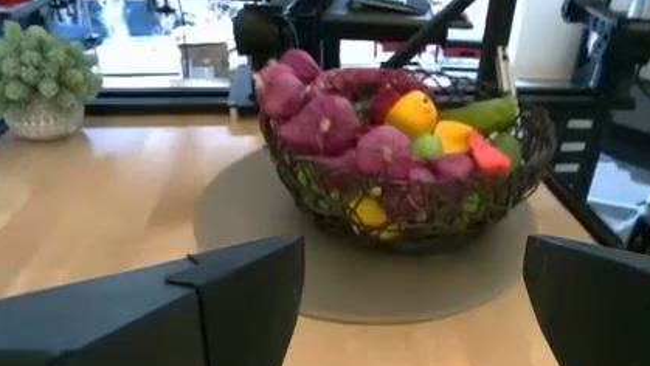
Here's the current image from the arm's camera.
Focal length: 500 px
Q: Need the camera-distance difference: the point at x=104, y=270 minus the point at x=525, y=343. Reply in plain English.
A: How much farther the point at x=104, y=270 is than the point at x=525, y=343 from the camera: 96 millimetres.
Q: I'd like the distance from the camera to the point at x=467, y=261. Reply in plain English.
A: The distance from the camera to the point at x=467, y=261 is 470 millimetres.
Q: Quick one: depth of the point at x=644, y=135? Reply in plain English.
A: The point at x=644, y=135 sits 1451 millimetres from the camera.
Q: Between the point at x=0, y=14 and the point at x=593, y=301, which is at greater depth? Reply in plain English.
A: Of the point at x=0, y=14 and the point at x=593, y=301, the more remote from the camera is the point at x=0, y=14.
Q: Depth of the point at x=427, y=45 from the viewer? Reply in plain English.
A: The distance between the camera and the point at x=427, y=45 comes out to 796 millimetres.
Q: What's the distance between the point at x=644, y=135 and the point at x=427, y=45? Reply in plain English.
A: The real-world distance between the point at x=644, y=135 and the point at x=427, y=45 is approximately 1051 millimetres.
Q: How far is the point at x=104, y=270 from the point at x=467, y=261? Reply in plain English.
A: The distance from the point at x=104, y=270 to the point at x=467, y=261 is 334 millimetres.
